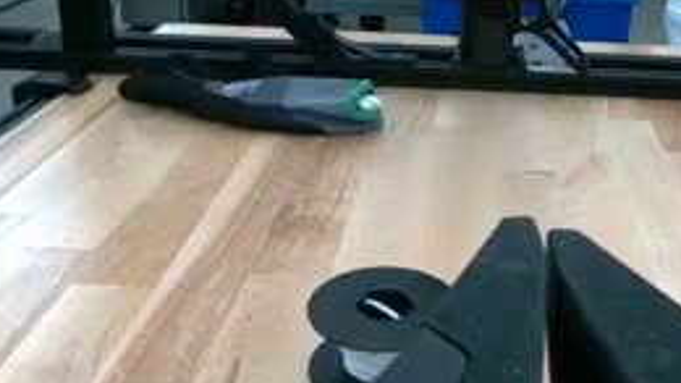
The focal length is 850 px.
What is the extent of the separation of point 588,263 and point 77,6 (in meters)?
0.747

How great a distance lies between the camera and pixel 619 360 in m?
0.070

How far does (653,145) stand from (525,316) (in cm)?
59.6

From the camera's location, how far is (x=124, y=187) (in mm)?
577

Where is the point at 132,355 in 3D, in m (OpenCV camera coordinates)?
(-0.092, 0.073, 0.412)

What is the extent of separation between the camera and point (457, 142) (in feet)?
2.093

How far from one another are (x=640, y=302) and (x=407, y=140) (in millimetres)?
562

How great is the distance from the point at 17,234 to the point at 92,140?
5.52 inches

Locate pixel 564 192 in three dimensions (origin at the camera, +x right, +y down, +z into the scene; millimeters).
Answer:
(150, 1, 555)

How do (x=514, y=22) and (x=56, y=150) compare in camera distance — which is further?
(x=514, y=22)

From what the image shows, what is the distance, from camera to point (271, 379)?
391mm

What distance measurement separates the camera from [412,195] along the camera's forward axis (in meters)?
0.556

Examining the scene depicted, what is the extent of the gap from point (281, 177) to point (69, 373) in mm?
218

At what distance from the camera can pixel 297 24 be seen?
2.484 feet

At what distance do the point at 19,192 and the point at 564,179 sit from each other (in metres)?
0.354

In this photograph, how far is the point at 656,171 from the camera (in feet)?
1.910

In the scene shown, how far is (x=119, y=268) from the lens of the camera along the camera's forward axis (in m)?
0.483

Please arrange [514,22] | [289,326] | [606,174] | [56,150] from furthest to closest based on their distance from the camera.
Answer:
[514,22], [56,150], [606,174], [289,326]

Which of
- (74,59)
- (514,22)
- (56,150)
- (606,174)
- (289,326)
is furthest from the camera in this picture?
(74,59)

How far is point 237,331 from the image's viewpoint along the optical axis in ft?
1.396

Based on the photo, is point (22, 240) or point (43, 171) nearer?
point (22, 240)

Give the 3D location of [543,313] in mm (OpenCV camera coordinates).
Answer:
(20, 12, 81)
